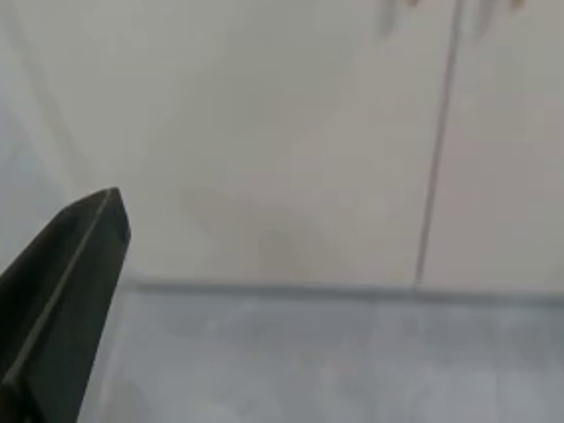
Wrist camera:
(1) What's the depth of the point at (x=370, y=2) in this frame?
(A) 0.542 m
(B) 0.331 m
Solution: A
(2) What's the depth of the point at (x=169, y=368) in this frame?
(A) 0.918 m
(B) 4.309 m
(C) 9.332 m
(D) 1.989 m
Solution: A
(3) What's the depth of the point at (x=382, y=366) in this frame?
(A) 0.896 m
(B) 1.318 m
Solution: A
